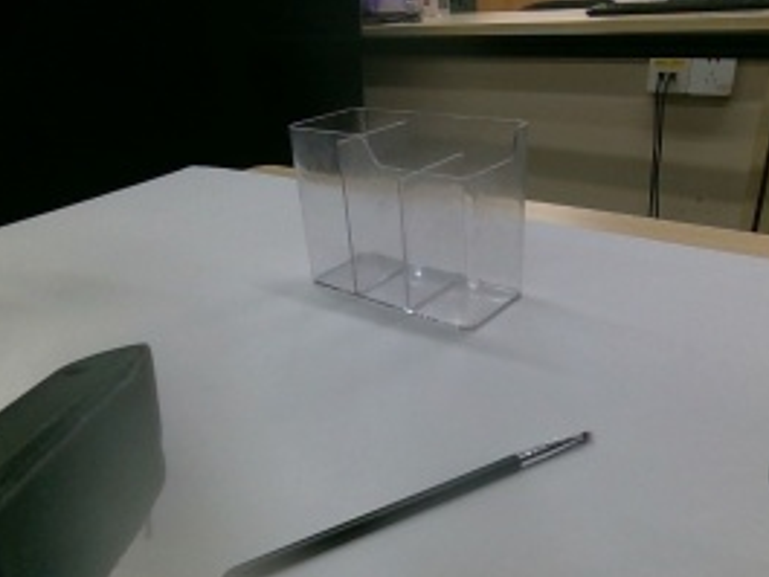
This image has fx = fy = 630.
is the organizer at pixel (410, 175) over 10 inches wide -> No
